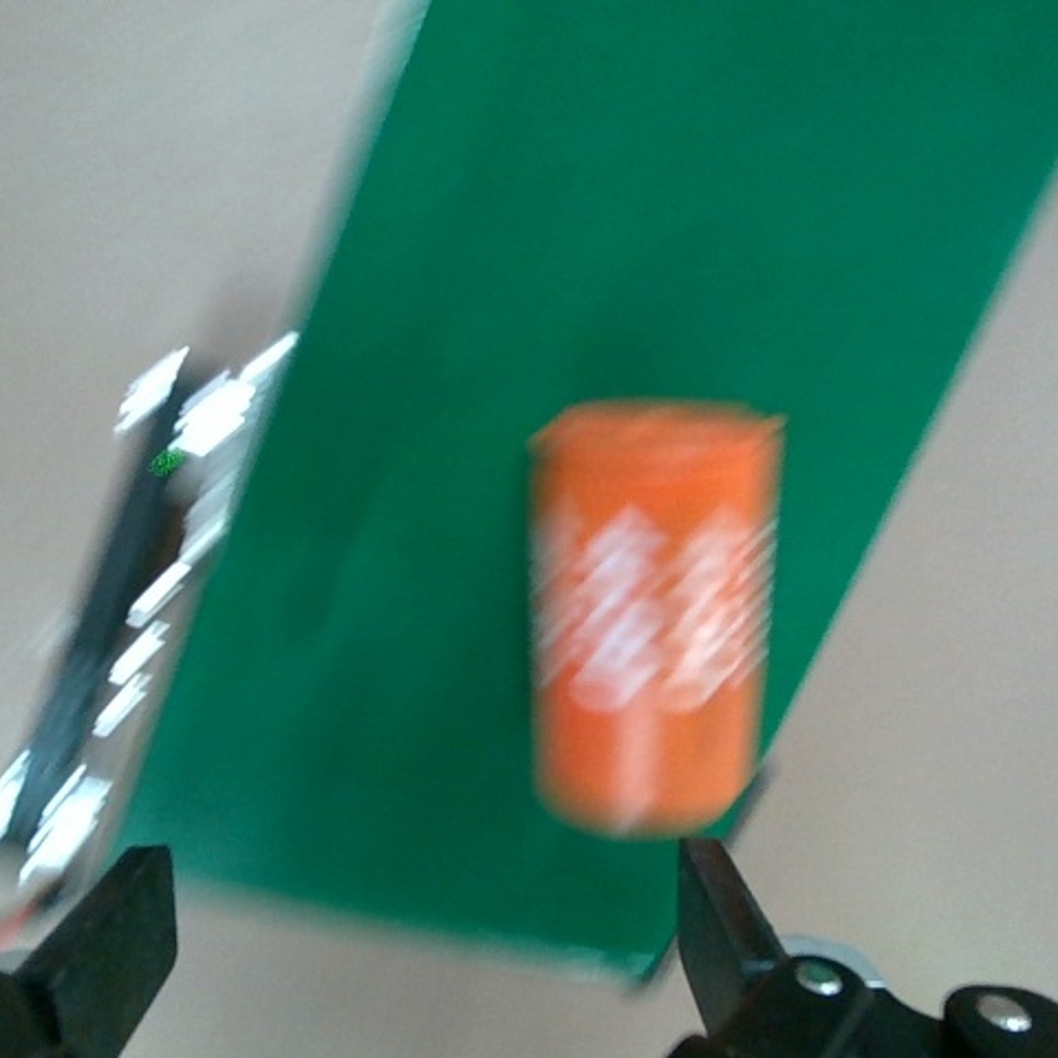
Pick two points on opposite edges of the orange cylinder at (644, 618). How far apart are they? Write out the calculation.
True size ≈ 5.8 cm
Opposite edges: (536, 618), (768, 618)
Size in pixels = 768 - 536 = 232 px
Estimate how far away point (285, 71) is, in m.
0.223
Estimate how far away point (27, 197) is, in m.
0.220
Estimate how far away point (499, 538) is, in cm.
19.3
